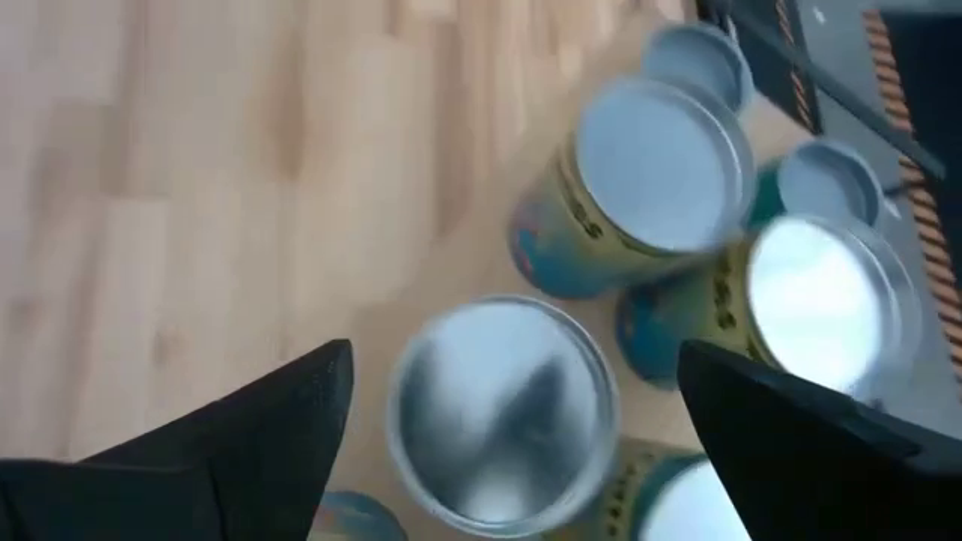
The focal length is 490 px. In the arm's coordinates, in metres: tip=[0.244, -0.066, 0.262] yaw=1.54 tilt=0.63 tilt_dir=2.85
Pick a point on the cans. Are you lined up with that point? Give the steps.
Cans: at (662, 158)
Going straight down, the gripper lands at: (425, 386)
Gap right in the picture ~ 0.060 m
Gap up in the picture ~ 0.073 m
Picture right, in the arm's axes = (cos(yaw), sin(yaw)) = (cos(1.54), sin(1.54)) = (0.031, 1.000)
Picture up, in the arm's axes = (-sin(yaw), cos(yaw)) = (-1.000, 0.031)
Move = gap right * picture right + gap up * picture up = 0.060 * (0.031, 1.000) + 0.073 * (-1.000, 0.031) = (-0.071, 0.062) m
Target = tip + move = (0.244, -0.066) + (-0.071, 0.062) = (0.173, -0.004) m
Distance to move = sqrt((-0.071)**2 + 0.062**2) = 0.094 m
Lined up (within 0.02 m)? 0.094 >= 0.02, so no
